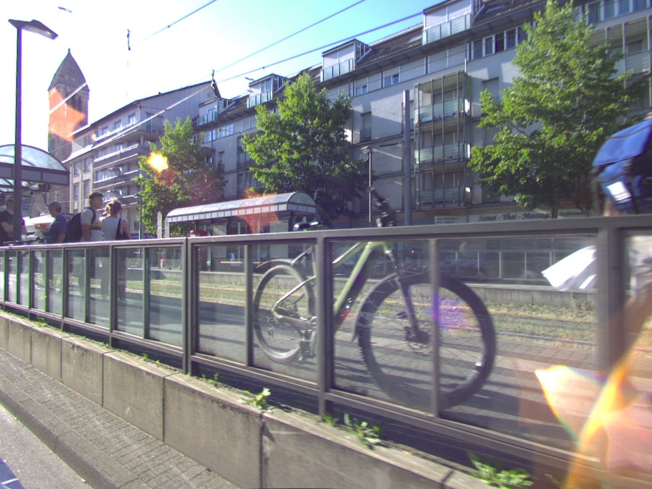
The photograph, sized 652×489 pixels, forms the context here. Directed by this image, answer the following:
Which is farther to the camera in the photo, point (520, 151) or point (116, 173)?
point (116, 173)

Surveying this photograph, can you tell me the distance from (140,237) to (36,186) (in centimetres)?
940

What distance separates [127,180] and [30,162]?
4130cm

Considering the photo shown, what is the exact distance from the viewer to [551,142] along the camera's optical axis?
20.8m

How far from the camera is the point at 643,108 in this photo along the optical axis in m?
2.17

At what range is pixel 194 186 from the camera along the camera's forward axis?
39358 mm

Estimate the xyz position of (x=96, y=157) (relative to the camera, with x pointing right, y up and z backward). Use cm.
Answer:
(-3152, 1163, -5371)

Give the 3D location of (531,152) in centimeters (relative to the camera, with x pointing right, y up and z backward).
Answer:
(869, 380, -1791)

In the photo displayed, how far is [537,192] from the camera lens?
20.6m

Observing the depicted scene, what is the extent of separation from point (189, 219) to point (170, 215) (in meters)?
18.5

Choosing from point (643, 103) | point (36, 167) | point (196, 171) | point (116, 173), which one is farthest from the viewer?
point (116, 173)

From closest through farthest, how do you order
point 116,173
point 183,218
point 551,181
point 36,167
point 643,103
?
point 643,103 < point 36,167 < point 183,218 < point 551,181 < point 116,173

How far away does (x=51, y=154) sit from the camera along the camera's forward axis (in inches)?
347

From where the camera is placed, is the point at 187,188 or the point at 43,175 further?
the point at 187,188

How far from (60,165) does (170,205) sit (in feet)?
93.4

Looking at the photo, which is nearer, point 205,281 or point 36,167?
point 36,167

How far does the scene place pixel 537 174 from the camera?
22.4m

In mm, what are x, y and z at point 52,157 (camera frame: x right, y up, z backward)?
(-6289, 1950, -8949)

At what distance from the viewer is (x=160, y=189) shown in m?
38.0

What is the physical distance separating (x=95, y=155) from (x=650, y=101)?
62.2 metres

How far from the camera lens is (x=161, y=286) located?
46.3 ft

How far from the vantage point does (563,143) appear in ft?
59.0

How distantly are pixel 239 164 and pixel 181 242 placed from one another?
38243mm
